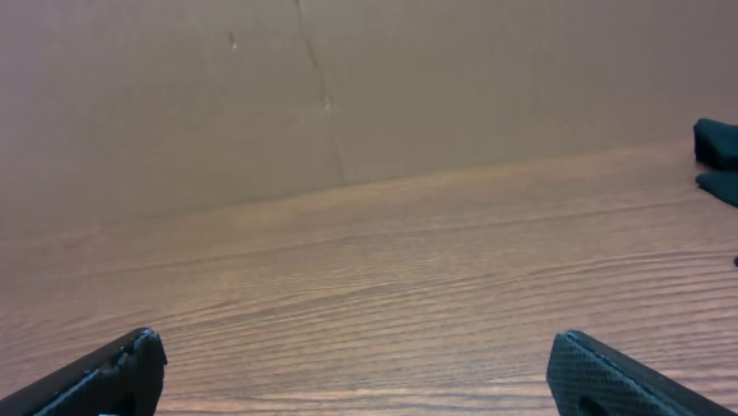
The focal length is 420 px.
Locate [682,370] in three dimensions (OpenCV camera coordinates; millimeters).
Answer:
(205, 106, 278)

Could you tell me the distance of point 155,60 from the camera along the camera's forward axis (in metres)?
0.563

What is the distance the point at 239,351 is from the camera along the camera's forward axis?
36.9 cm

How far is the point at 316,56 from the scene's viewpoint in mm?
554

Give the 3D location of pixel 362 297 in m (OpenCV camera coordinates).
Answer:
(-0.007, 0.086, 0.403)

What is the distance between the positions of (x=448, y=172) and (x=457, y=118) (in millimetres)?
82

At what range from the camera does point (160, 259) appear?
1.808ft

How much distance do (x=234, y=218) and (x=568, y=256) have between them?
1.489ft

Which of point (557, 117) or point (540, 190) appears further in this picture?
point (557, 117)

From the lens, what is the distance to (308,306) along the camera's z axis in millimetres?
406

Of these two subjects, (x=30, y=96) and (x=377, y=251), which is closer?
(x=377, y=251)

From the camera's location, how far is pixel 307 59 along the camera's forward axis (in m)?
0.555

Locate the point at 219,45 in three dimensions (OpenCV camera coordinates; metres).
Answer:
(-0.203, -0.221, 0.550)

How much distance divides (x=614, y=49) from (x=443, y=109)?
227 mm

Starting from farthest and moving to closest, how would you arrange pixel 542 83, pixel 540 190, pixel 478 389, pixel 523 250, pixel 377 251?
pixel 542 83 → pixel 540 190 → pixel 377 251 → pixel 523 250 → pixel 478 389

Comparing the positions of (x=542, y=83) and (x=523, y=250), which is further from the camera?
(x=542, y=83)

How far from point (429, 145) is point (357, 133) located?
106 millimetres

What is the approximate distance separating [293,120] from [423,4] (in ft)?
0.773

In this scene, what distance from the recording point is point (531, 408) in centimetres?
27.3

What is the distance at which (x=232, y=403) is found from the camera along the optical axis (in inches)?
12.59

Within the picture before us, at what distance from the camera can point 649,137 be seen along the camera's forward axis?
58.9 cm

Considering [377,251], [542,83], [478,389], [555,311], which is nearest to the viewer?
[478,389]

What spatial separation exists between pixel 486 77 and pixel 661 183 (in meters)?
0.243
